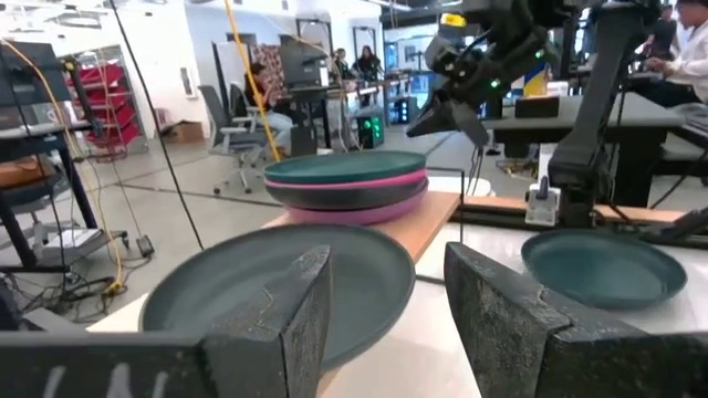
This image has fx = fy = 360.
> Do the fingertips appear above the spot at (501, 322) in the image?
yes
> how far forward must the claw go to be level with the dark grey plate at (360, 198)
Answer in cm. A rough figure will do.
~24 cm
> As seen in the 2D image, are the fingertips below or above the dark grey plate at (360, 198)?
below
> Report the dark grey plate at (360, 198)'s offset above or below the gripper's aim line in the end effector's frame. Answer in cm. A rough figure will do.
down by 6 cm
